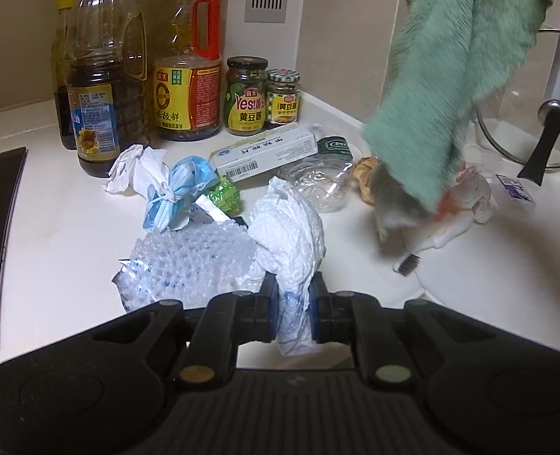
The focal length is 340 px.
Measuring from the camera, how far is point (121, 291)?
241 millimetres

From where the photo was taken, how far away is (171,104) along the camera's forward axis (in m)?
0.462

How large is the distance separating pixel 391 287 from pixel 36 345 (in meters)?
0.321

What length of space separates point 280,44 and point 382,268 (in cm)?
44.7

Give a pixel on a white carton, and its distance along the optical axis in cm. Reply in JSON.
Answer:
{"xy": [268, 152], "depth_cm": 38.3}

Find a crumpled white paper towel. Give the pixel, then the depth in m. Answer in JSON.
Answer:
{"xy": [288, 227], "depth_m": 0.164}

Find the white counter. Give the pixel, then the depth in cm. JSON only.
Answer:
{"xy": [61, 245], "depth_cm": 30.3}

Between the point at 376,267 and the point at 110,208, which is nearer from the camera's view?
the point at 376,267

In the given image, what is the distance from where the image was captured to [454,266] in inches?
12.97

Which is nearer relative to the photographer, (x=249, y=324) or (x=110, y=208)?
(x=249, y=324)

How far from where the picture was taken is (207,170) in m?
0.348

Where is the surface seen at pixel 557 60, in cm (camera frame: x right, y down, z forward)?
(63.6, -36.7, 49.6)

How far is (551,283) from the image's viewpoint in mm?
310

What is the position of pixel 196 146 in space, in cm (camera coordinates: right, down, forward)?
(-13.0, -12.4, 50.0)

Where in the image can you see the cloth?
[453,92]

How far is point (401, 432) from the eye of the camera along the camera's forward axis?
4.6 cm

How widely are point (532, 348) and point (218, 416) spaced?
0.069 m

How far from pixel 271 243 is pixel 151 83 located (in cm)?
42.0

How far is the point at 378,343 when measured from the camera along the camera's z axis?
2.92 inches

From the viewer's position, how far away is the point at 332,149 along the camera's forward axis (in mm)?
408

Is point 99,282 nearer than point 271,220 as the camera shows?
No

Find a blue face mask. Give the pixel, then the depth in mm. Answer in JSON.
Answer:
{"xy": [181, 193], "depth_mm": 320}

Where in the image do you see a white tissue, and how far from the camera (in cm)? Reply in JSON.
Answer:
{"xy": [136, 170], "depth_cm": 36.4}
